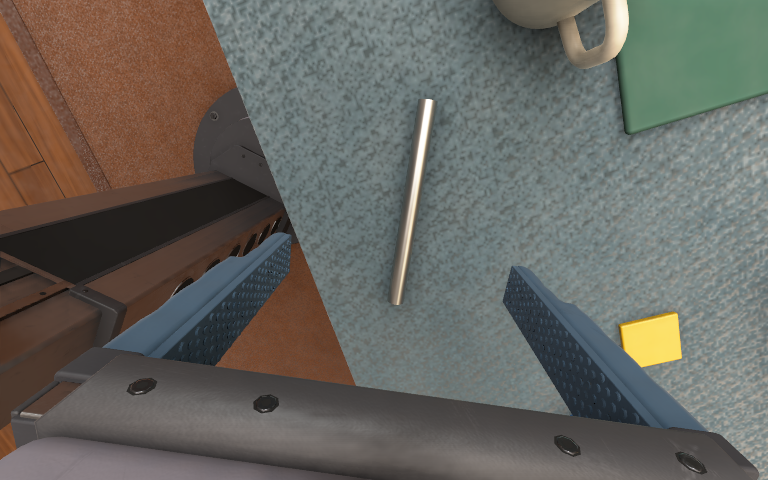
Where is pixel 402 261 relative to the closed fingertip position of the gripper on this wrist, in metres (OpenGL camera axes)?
(0.008, -0.002, -0.106)

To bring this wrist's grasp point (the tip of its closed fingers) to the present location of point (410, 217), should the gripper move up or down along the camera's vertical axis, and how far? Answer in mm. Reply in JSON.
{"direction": "up", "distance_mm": 36}

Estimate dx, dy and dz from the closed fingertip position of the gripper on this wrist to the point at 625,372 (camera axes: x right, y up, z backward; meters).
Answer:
(0.069, -0.026, 0.095)

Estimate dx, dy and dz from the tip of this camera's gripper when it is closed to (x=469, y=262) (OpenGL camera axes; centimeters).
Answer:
(7.1, -0.4, -12.0)

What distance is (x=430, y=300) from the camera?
34.0 centimetres

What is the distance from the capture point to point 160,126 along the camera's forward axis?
41.41 inches

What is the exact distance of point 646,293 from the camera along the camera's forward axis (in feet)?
1.076

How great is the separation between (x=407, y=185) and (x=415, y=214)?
0.026m

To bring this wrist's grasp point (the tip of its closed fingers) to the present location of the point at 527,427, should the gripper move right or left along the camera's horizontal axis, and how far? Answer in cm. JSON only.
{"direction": "right", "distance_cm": 2.0}

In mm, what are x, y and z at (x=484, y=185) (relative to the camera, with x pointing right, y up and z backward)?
(88, 48, -306)

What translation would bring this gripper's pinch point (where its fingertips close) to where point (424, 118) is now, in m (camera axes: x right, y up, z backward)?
(0.023, 0.114, -0.070)

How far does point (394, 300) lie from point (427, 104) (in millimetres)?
172

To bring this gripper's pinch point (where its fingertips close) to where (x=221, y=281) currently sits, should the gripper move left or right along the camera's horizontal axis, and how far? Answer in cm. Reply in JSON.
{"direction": "left", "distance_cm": 7.1}

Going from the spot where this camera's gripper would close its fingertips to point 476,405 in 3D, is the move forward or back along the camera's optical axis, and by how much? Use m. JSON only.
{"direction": "back", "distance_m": 0.133}

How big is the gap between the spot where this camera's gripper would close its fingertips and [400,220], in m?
0.105

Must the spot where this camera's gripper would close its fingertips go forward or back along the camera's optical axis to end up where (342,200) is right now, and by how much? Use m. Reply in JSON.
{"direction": "forward", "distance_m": 0.109}

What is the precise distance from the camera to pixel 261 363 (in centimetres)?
127.9

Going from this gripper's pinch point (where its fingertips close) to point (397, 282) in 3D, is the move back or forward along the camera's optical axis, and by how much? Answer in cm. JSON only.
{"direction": "forward", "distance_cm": 11.2}

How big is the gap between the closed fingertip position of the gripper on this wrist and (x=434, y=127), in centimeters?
14.6
